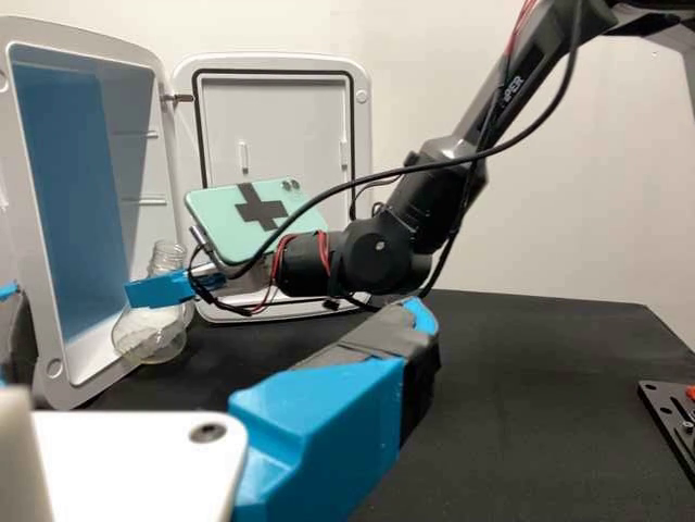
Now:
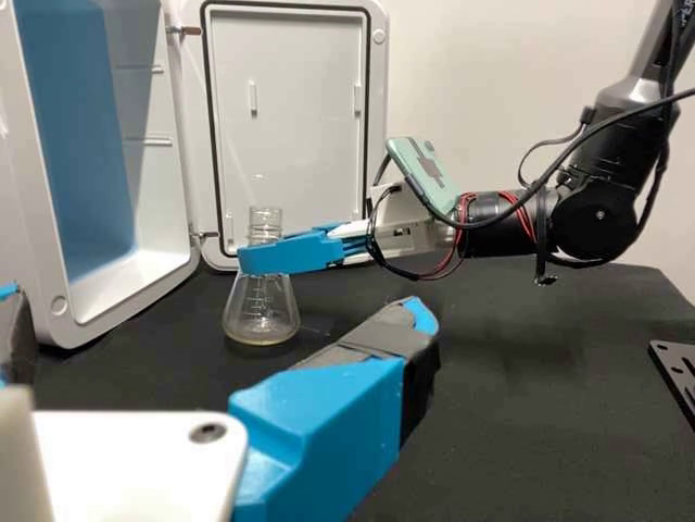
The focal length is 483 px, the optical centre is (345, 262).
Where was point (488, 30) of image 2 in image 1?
[465, 86]
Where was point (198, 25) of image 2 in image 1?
[190, 92]
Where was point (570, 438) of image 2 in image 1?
[563, 486]
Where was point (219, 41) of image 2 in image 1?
[211, 107]
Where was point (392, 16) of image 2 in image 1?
[375, 79]
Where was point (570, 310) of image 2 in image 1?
[560, 351]
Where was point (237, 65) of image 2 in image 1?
[228, 128]
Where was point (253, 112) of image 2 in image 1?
[244, 170]
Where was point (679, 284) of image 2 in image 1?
[667, 319]
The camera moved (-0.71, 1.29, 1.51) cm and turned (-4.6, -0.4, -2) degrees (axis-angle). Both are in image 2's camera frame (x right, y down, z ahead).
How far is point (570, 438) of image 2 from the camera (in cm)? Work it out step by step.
In image 1: (563, 486)
Lens distortion: small
With the camera's turn undone = (563, 486) rotated by (4.6, 0.4, 2) degrees = (553, 448)
Disparity in x = 553 - 570 = -17 px
Pixels from centre = 553 - 345 = 208 px
Depth = (focal length × move right - pixels from centre × move ahead) / disparity = (483 × (-0.71) - 208 × 1.51) / (-17) = (-342.93 - 314.08) / (-17) = -657.01 / (-17) = 38.6 cm
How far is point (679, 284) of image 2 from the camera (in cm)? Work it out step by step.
In image 1: (667, 319)
Lens distortion: too large to triangulate
Depth ≈ 81.7 cm
